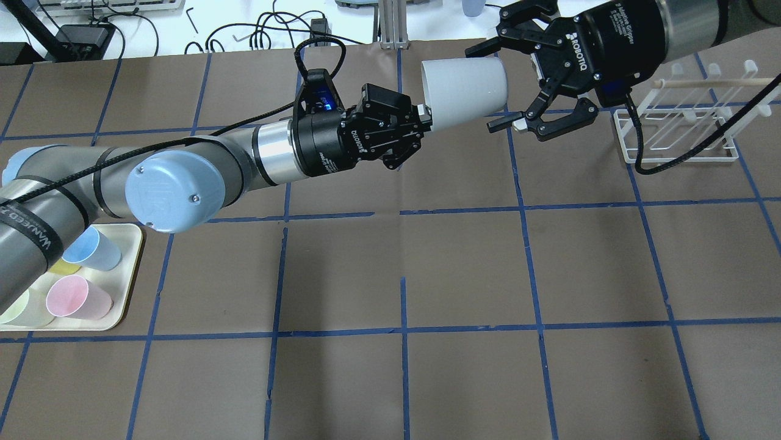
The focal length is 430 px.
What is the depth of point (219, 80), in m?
1.058
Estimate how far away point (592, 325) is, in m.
0.771
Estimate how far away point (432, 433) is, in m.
0.708
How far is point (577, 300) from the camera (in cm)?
79.3
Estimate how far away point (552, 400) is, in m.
0.723
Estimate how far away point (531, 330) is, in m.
0.773
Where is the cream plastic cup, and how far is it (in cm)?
(33, 311), 77.8 cm
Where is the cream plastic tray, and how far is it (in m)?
(118, 282), 0.851 m
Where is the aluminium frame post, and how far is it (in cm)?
(393, 13), 97.3 cm
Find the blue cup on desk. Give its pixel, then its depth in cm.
(471, 8), 118.0 cm
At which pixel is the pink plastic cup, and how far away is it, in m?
(69, 295), 0.805 m
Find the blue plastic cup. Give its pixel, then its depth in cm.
(95, 251), 80.6 cm
